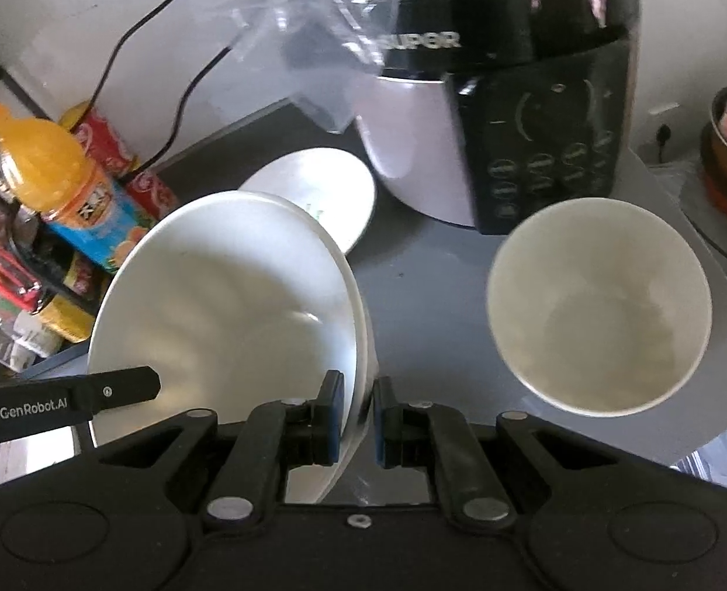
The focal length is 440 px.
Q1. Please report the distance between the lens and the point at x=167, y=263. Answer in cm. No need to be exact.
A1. Maybe 19 cm.

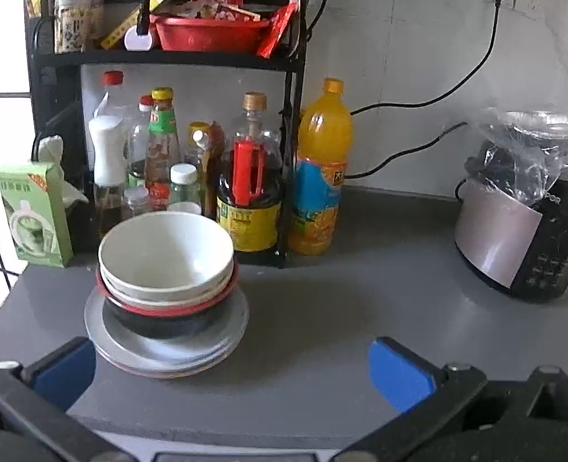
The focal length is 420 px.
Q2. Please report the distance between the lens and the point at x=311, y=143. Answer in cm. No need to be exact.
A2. Maybe 61 cm.

